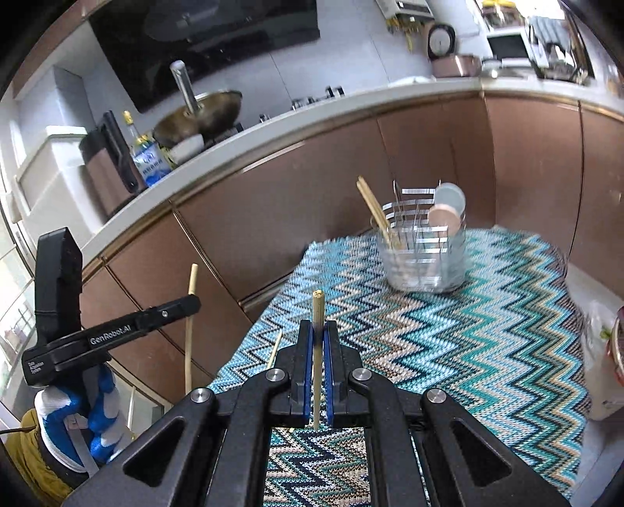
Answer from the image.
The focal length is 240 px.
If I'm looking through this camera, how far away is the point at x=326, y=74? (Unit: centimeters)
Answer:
90.3 centimeters
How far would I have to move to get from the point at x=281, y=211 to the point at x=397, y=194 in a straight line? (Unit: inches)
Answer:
13.9 inches
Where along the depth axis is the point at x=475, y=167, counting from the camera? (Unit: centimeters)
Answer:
75.2 centimeters
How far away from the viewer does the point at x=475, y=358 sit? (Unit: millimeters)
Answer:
251 millimeters
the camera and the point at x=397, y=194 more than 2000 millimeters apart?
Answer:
No
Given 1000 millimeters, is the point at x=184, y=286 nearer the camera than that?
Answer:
Yes
